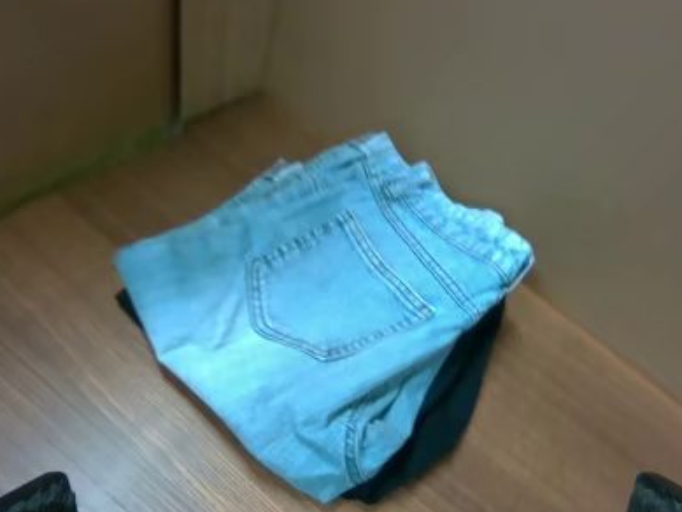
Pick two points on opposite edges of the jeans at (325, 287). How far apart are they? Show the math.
Physical size ≈ 23.5 cm
Opposite edges: (231, 200), (428, 384)
Size in pixels = √((428 - 231)² + (384 - 200)²) = 270 px
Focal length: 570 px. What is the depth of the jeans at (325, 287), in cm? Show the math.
Distance from the camera = focal length × physical size / size in pixels = 570 × 23.5 / 270 = 49.6 cm
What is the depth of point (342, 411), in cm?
40.5
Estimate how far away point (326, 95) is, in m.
0.626
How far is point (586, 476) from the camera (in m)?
0.488
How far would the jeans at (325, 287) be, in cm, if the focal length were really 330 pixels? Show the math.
Distance from the camera = focal length × physical size / size in pixels = 330 × 23.5 / 270 = 28.7 cm
